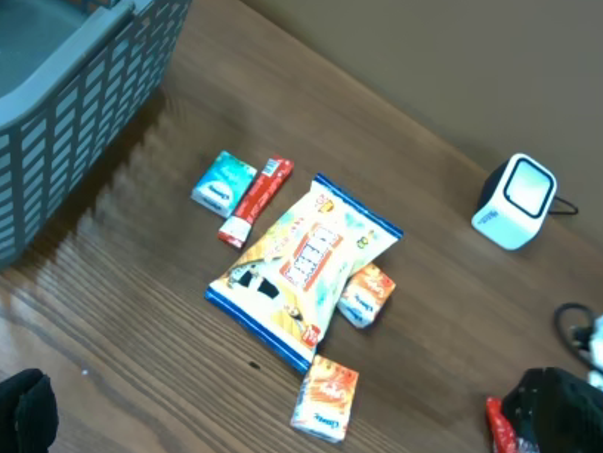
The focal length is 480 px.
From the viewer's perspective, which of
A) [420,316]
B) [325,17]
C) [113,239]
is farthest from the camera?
[325,17]

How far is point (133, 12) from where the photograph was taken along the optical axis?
1.018 ft

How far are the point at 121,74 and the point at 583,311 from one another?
73.9 cm

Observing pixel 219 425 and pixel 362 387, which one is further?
pixel 362 387

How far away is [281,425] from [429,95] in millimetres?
568

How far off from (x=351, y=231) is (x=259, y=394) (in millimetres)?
216

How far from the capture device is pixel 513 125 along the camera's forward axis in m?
0.772

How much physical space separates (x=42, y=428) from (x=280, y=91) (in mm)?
686

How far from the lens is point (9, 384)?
84 millimetres

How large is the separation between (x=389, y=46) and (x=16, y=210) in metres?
0.605

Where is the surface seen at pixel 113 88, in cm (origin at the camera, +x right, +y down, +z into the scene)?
(-16.2, -11.9, 40.9)

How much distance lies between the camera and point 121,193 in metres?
0.548

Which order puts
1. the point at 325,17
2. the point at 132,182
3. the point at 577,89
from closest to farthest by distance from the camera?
the point at 132,182 → the point at 577,89 → the point at 325,17

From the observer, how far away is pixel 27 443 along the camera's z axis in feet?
0.281

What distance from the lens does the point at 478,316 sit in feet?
2.187

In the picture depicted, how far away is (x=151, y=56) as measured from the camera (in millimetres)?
468

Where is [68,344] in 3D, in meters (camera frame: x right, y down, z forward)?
(-0.222, 0.112, 0.451)

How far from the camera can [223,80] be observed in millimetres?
698

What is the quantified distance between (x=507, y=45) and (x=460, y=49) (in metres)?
0.066

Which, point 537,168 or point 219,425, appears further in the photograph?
point 537,168

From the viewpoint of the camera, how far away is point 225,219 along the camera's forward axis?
58.3 cm

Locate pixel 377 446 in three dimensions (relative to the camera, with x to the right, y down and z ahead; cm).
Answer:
(8.2, 23.8, 52.1)
